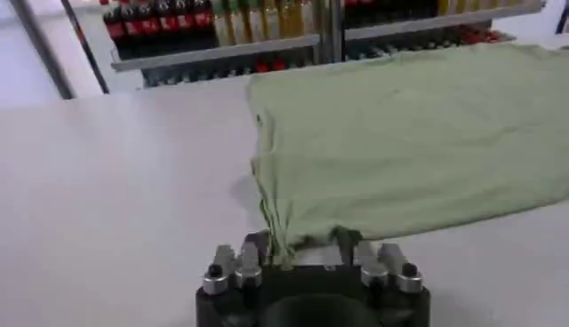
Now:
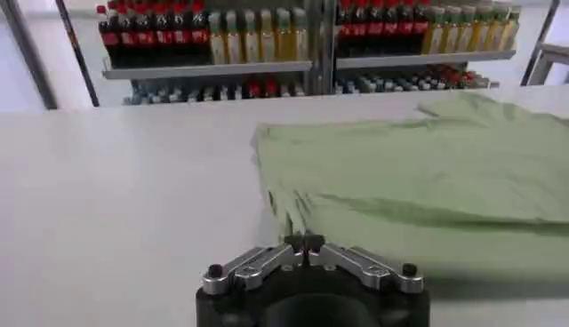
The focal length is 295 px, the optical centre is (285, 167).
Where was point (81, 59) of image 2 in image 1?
[90, 53]
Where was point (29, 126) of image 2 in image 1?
[36, 119]
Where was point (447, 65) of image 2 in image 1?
[468, 26]
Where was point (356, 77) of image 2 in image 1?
[369, 49]
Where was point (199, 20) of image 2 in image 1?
[201, 2]
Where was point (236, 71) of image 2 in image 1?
[243, 52]
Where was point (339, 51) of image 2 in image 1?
[347, 21]
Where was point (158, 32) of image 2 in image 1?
[161, 18]
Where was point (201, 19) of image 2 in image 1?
[202, 1]
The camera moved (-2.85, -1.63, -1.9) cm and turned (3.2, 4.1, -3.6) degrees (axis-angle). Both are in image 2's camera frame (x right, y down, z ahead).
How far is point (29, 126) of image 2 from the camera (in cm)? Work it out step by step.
In image 1: (36, 119)
Lens distortion: small
Corrected for the turn = (36, 119) rotated by (-3.2, -4.1, 3.6) degrees = (3, 116)
Parallax in x = 3 − 29 = -26 px
Pixels from centre = 3 − 285 = -282 px
Depth = (focal length × move right − pixels from centre × move ahead) ÷ parallax = (295 × (-2.85) − (-282) × (-1.9)) ÷ (-26) = (-840.75 − 535.8) ÷ (-26) = -1376.55 ÷ (-26) = 52.9 cm
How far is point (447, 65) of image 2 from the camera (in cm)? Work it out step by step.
In image 1: (468, 26)
Lens distortion: small
Corrected for the turn = (468, 26) rotated by (-3.2, -4.1, 3.6) degrees = (444, 61)
Parallax in y = 61 − 65 = -4 px, too small to triangulate
Depth ≈ 158.0 cm
